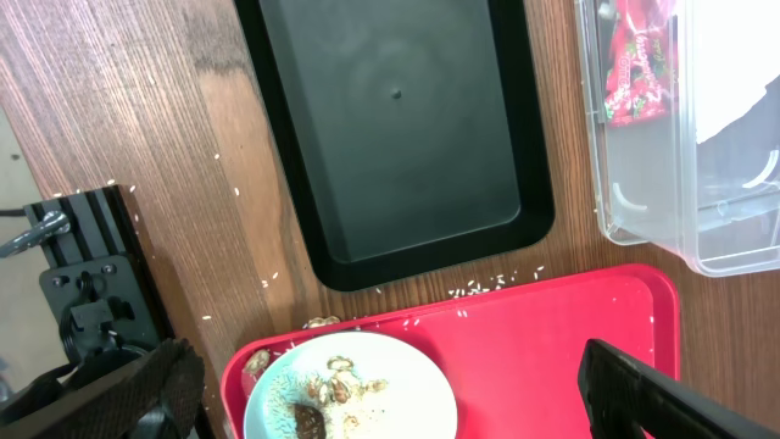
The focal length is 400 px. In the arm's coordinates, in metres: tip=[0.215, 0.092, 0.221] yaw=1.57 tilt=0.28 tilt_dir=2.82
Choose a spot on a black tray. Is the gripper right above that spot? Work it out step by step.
Black tray: at (402, 109)
Spot straight below the gripper: (363, 206)
Error right in the image ≈ 0.031 m
Error up in the image ≈ 0.078 m
Image right, in the arm's axes = (cos(yaw), sin(yaw)) = (cos(1.57), sin(1.57)) = (0.001, 1.000)
Image up, in the arm's axes = (-sin(yaw), cos(yaw)) = (-1.000, 0.001)
Move = error right × image right + error up × image up = 0.031 × (0.001, 1.000) + 0.078 × (-1.000, 0.001) = (-0.078, 0.031) m
Goal = tip + move = (0.215, 0.092) + (-0.078, 0.031) = (0.137, 0.123) m
Distance to move = √((-0.078)² + 0.031²) = 0.084 m
Lined up (within 0.02 m)? 0.084 ≥ 0.02, so no
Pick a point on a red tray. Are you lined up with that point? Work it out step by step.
Red tray: at (502, 337)
Spot straight below the gripper: (363, 206)
Error right in the image ≈ 0.126 m
Error up in the image ≈ -0.122 m
Image right, in the arm's axes = (cos(yaw), sin(yaw)) = (cos(1.57), sin(1.57)) = (0.001, 1.000)
Image up, in the arm's axes = (-sin(yaw), cos(yaw)) = (-1.000, 0.001)
Move = error right × image right + error up × image up = 0.126 × (0.001, 1.000) + (-0.122) × (-1.000, 0.001) = (0.122, 0.126) m
Goal = tip + move = (0.215, 0.092) + (0.122, 0.126) = (0.337, 0.218) m
Distance to move = √(0.122² + 0.126²) = 0.175 m
Lined up (within 0.02 m)? 0.175 ≥ 0.02, so no
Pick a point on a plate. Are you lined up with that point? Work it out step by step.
Plate: at (421, 409)
Spot straight below the gripper: (363, 206)
Error right in the image ≈ 0.051 m
Error up in the image ≈ -0.186 m
Image right, in the arm's axes = (cos(yaw), sin(yaw)) = (cos(1.57), sin(1.57)) = (0.001, 1.000)
Image up, in the arm's axes = (-sin(yaw), cos(yaw)) = (-1.000, 0.001)
Move = error right × image right + error up × image up = 0.051 × (0.001, 1.000) + (-0.186) × (-1.000, 0.001) = (0.186, 0.051) m
Goal = tip + move = (0.215, 0.092) + (0.186, 0.051) = (0.401, 0.143) m
Distance to move = √(0.186² + 0.051²) = 0.193 m
Lined up (within 0.02 m)? 0.193 ≥ 0.02, so no
